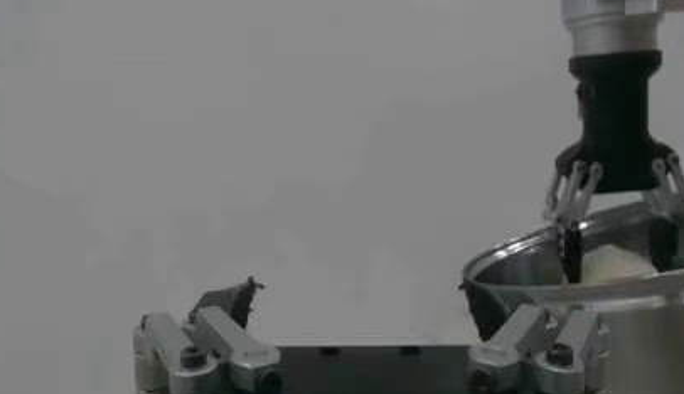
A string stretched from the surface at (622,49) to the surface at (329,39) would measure 37 cm.
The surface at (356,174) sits 69 cm from the camera.
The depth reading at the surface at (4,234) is 64 cm.
